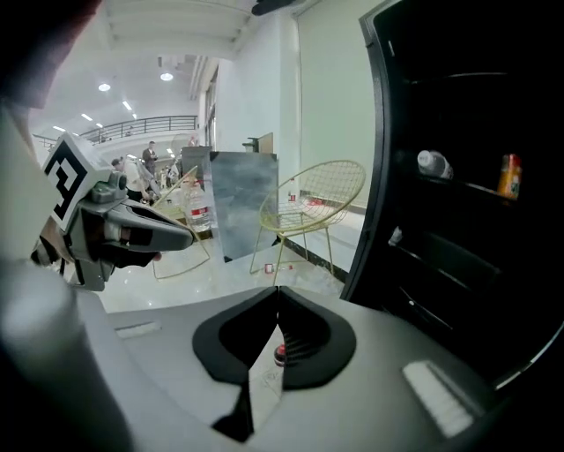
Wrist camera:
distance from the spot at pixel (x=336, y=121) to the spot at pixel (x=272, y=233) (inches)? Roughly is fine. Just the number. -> 40
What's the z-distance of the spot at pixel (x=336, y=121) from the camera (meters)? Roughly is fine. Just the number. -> 0.76
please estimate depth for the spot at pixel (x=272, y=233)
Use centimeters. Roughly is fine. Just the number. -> 119
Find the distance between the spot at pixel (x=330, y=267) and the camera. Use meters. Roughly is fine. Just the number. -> 0.85
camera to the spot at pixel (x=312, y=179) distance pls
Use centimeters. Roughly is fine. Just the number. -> 106
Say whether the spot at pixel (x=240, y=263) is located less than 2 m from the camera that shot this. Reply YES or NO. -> YES
